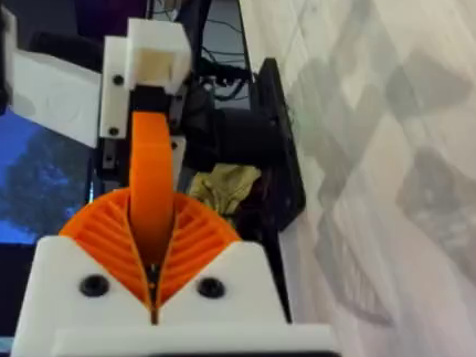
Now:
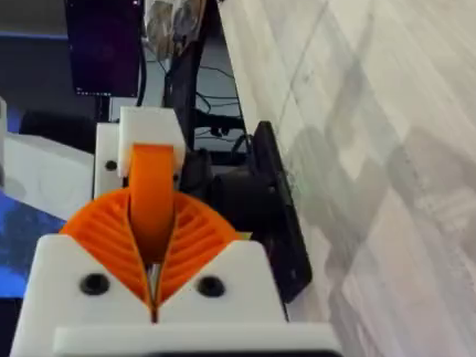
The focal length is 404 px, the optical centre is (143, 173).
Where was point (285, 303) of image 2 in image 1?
[278, 233]
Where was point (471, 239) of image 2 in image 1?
[457, 147]
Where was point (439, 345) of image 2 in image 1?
[417, 250]
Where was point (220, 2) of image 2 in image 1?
out of view
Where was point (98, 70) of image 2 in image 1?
[104, 18]
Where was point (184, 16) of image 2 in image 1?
out of view
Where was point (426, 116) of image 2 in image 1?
[428, 33]
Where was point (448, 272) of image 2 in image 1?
[433, 182]
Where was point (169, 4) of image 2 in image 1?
out of view
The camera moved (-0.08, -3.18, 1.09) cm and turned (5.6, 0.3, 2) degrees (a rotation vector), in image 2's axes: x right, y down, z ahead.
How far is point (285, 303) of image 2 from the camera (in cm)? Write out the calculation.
Same point in image 1: (278, 233)
Lens distortion: small
With the camera's turn undone = (278, 233) rotated by (-5.6, -0.3, -2) degrees = (281, 269)
Shift in y = 269 - 303 = -34 px
Pixels from centre = 269 - 173 = 96 px
Depth = (focal length * move down - pixels from centre * move ahead) / shift = (404 * (-3.18) - 96 * 1.09) / (-34) = (-1284.72 - 104.64) / (-34) = -1389.36 / (-34) = 40.9 cm
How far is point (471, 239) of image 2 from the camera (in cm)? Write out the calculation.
Same point in image 1: (457, 147)
Lens distortion: small
With the camera's turn undone = (457, 147) rotated by (-5.6, -0.3, -2) degrees = (452, 176)
Shift in y = 176 - 239 = -63 px
Pixels from centre = 176 - 173 = 3 px
Depth = (focal length * move down - pixels from centre * move ahead) / shift = (404 * (-3.18) - 3 * 1.09) / (-63) = (-1284.72 - 3.27) / (-63) = -1287.99 / (-63) = 20.4 cm
